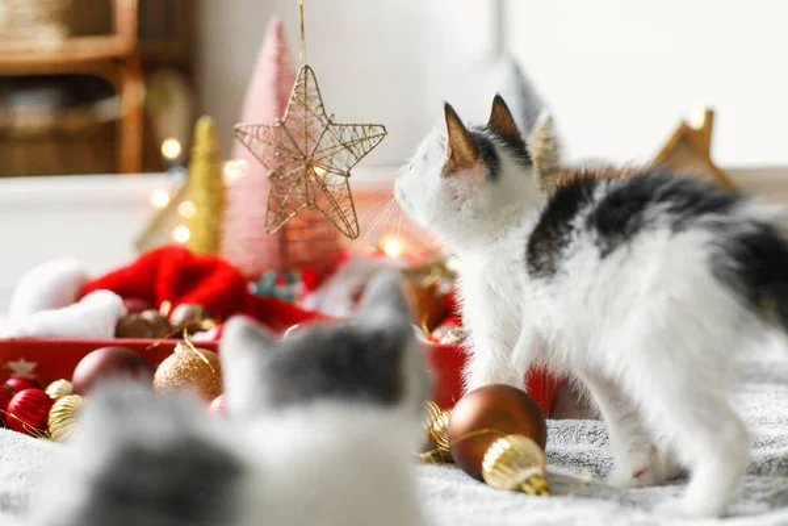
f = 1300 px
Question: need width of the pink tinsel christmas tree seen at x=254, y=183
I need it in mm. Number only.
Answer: 94

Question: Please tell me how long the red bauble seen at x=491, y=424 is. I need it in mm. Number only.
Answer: 59

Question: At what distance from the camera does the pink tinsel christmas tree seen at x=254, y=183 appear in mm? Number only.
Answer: 1306

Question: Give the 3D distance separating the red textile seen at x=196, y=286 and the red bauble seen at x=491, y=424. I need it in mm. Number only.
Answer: 438

